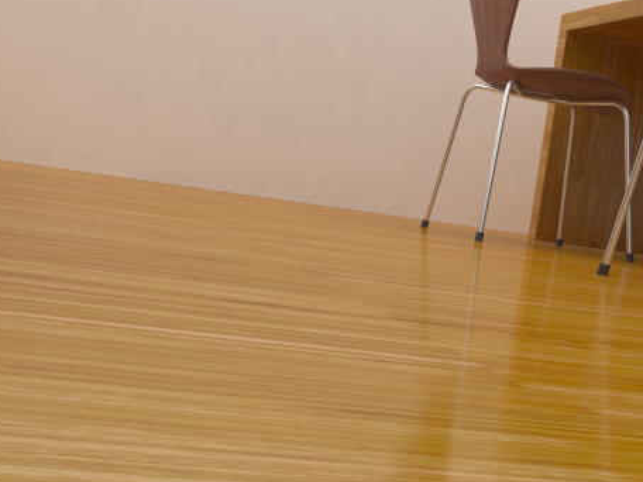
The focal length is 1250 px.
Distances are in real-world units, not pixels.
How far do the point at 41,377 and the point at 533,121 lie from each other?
347cm

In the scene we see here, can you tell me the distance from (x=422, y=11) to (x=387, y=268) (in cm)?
247

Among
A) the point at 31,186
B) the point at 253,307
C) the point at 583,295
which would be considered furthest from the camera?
the point at 31,186

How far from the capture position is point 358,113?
3.74 metres

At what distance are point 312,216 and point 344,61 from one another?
1.13m

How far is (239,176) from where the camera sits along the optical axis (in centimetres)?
368

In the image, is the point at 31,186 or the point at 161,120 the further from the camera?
the point at 161,120

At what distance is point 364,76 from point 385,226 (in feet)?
3.54

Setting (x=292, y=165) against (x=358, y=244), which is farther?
(x=292, y=165)

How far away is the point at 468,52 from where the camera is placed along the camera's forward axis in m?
3.79

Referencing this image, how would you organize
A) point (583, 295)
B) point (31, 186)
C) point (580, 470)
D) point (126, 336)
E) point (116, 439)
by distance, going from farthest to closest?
point (31, 186) > point (583, 295) > point (126, 336) > point (580, 470) > point (116, 439)

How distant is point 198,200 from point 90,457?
226 cm

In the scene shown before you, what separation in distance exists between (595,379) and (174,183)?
299 centimetres

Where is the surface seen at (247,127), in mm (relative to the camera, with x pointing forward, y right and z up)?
(3672, -215, 333)

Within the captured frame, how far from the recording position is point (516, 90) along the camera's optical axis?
280 centimetres

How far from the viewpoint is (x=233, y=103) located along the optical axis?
3.66m

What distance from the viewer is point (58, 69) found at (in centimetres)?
355

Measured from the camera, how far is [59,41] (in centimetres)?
354

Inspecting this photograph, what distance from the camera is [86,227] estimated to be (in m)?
1.36

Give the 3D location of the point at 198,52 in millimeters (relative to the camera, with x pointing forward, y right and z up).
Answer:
(3626, -355, 544)

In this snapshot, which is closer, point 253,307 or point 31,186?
point 253,307

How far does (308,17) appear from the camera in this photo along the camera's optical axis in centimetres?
368

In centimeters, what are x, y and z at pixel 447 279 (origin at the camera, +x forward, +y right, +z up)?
(136, 14, -4)
